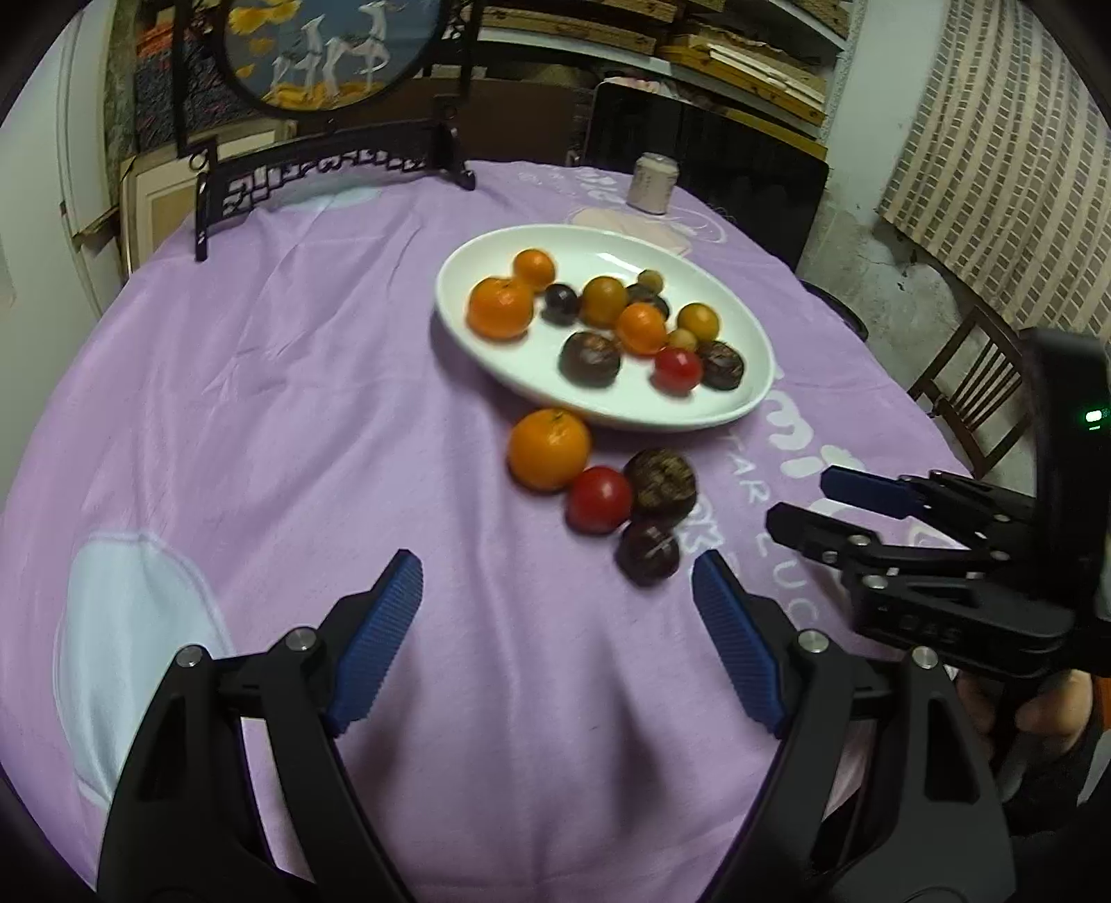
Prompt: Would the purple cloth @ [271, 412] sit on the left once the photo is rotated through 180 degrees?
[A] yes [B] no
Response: B

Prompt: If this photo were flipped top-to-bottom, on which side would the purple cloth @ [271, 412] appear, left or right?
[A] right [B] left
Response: B

